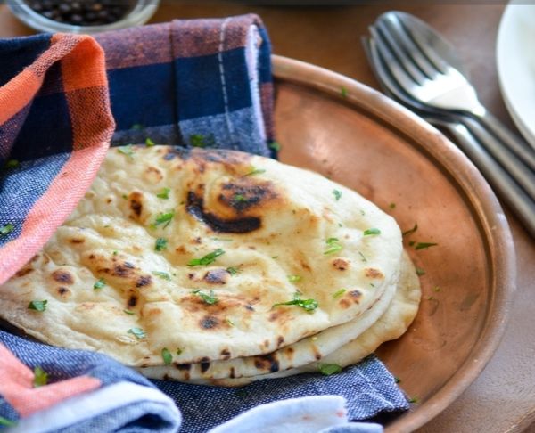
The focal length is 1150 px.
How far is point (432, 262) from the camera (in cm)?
57.7
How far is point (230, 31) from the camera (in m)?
0.615
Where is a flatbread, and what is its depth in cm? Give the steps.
Pixel: (363, 341)
Edges: (141, 371), (419, 298)
Apparent span = √((419 - 141)² + (371 - 298)²) = 287 px
Physical span ≈ 13.4 cm
Distance from the camera = focal length · physical span / apparent span = 1150 · 13.4 / 287 = 53.7 cm
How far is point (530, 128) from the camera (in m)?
0.639
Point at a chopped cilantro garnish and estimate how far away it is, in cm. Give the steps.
Pixel: (300, 303)
Edges: (274, 304), (317, 304)
Apparent span = 317 - 274 = 43 px
Physical span ≈ 1.9 cm
Distance from the camera = focal length · physical span / apparent span = 1150 · 1.9 / 43 = 50.8 cm
